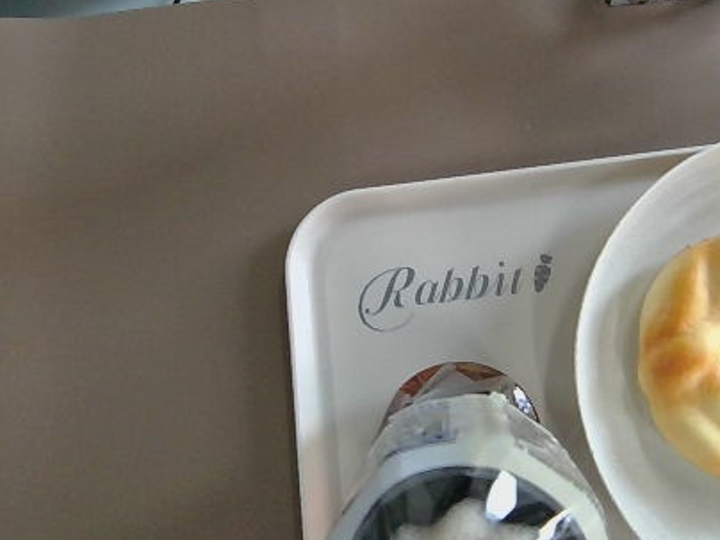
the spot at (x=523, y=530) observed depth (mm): 167
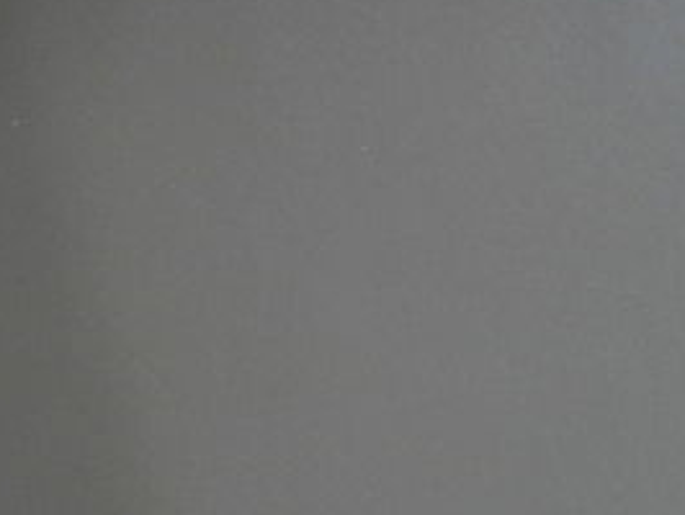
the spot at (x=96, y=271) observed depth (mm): 358
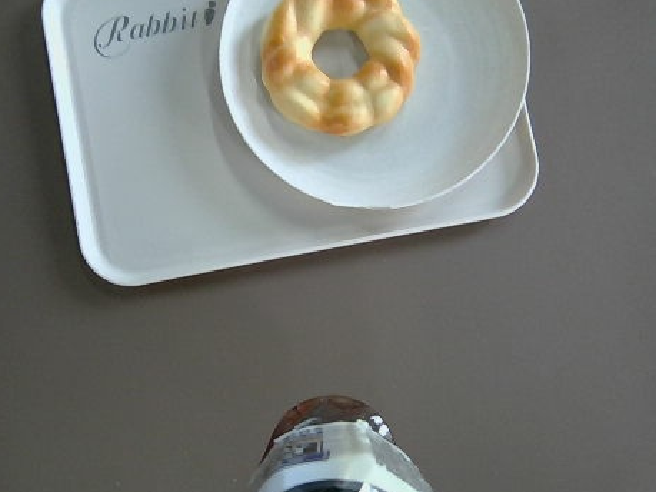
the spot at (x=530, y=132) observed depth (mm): 454
